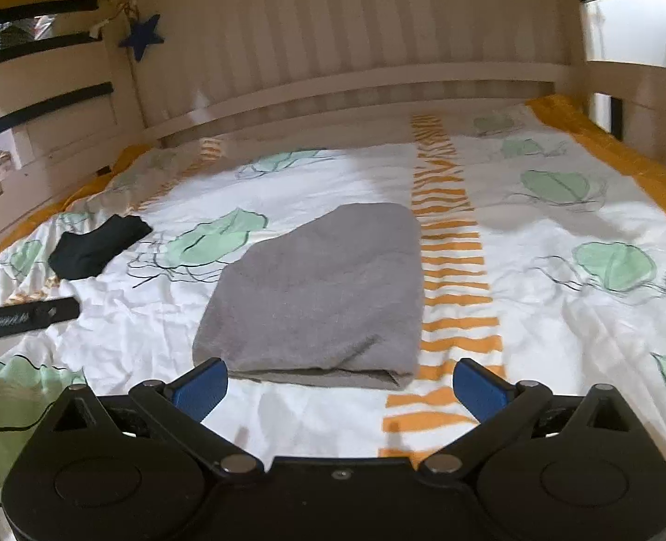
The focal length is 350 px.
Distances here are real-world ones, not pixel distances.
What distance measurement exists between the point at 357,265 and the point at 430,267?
115 millimetres

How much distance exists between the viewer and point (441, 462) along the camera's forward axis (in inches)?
2.14

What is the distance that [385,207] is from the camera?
1.281 ft

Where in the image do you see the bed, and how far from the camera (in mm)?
(548, 312), 273 mm

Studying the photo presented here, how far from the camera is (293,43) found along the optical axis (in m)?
1.112

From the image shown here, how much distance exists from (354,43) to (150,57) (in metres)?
0.951

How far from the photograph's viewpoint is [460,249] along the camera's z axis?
40.9cm

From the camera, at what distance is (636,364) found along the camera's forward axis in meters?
0.184

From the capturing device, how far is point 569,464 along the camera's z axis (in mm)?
46

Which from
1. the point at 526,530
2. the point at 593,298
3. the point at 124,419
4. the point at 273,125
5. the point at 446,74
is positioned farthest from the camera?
the point at 273,125

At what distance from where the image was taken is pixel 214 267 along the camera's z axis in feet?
1.709

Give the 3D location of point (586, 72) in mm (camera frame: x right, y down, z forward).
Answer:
(818, -661, 765)

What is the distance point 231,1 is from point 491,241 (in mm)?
1380

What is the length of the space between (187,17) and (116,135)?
0.609 m

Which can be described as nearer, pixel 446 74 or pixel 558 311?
pixel 558 311

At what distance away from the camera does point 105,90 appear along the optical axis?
3.781 ft

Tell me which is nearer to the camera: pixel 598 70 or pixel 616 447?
pixel 616 447

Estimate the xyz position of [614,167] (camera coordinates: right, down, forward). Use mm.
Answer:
(547, -209, 488)
